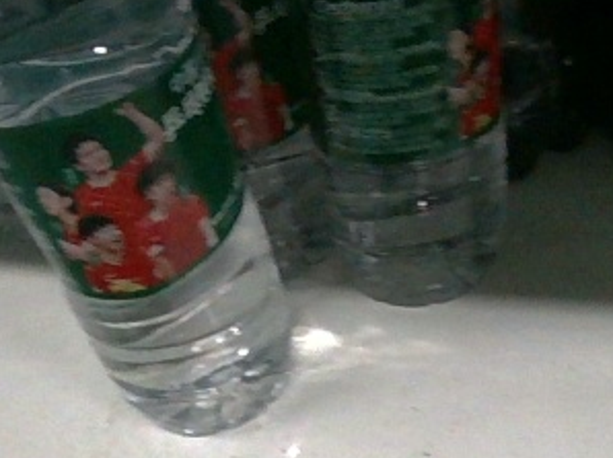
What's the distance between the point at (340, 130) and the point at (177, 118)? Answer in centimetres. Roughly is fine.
Looks like 7 cm.

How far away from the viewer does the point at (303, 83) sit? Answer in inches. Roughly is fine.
Depth: 10 in.

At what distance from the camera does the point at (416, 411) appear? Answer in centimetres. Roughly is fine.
Looks like 25 cm.

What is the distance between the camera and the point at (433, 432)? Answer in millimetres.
The depth is 245 mm.

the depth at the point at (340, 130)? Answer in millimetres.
The camera is 252 mm from the point at (340, 130).

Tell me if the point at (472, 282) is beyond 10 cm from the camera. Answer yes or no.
Yes

